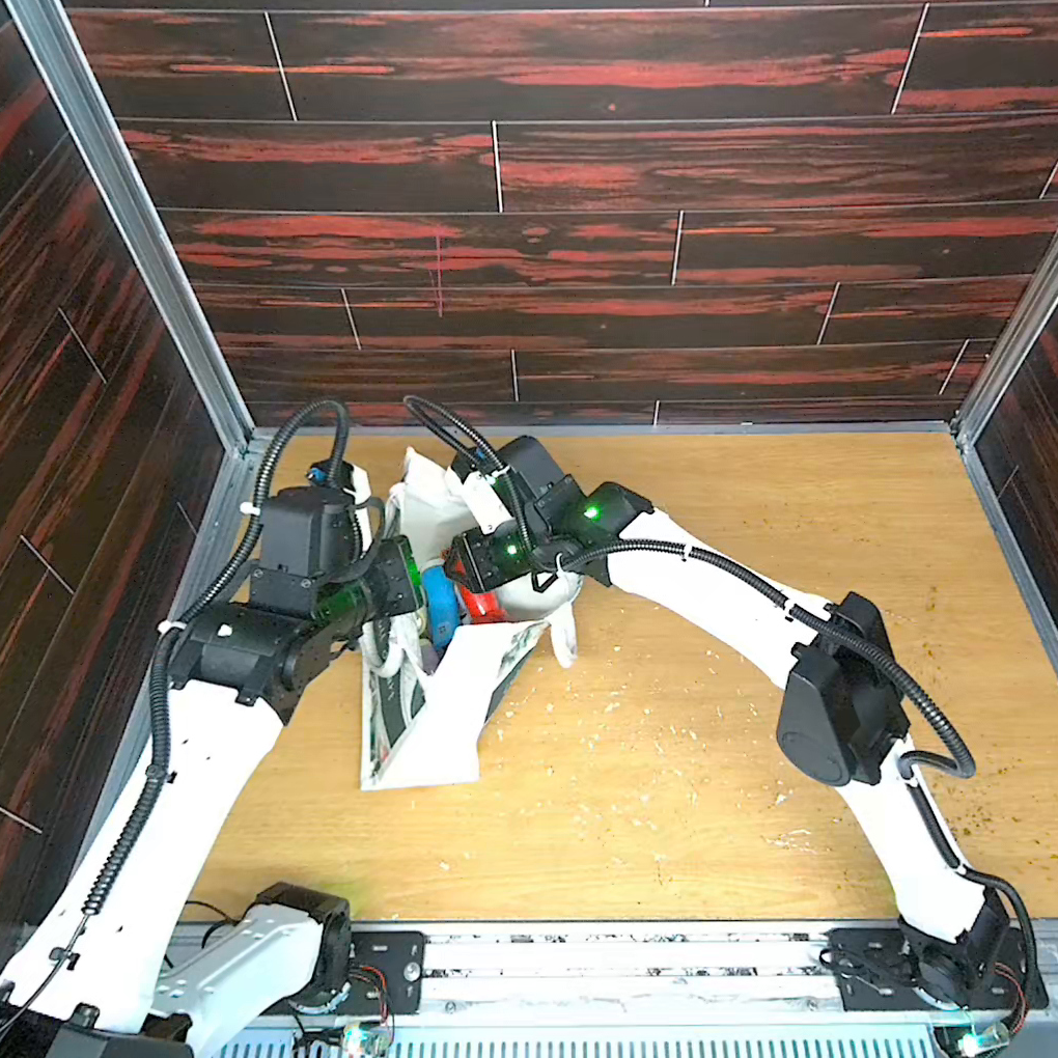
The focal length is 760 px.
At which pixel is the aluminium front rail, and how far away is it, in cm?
(535, 985), 75.3 cm
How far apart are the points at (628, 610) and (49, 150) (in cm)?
84.8
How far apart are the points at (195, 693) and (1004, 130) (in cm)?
100.6
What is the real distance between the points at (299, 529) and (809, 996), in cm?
65.5
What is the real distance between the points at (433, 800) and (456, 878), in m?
0.090
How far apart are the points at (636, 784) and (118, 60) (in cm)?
98.2
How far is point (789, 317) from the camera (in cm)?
106.8
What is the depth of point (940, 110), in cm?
86.7
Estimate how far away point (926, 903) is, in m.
0.633
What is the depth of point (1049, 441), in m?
1.045
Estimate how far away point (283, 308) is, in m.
1.054
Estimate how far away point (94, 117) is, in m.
0.847
